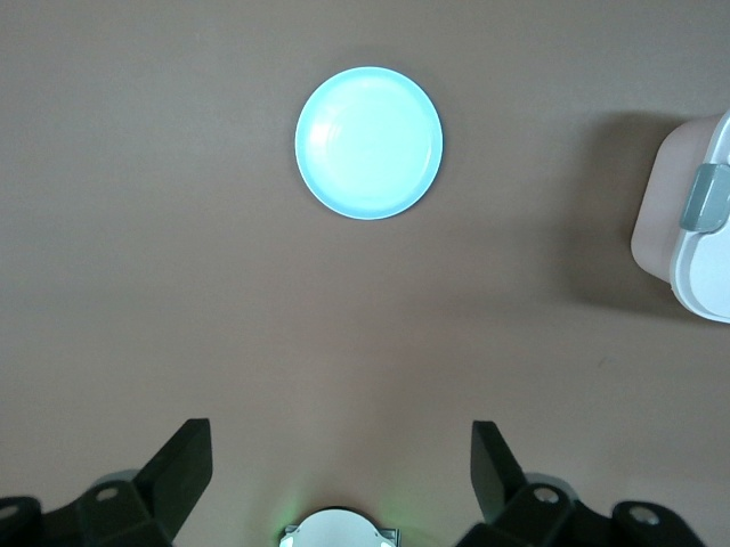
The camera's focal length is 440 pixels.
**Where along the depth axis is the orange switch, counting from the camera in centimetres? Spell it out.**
Not in the image.

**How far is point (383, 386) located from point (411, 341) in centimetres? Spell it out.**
Eight centimetres.

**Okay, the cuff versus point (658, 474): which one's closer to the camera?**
Not found.

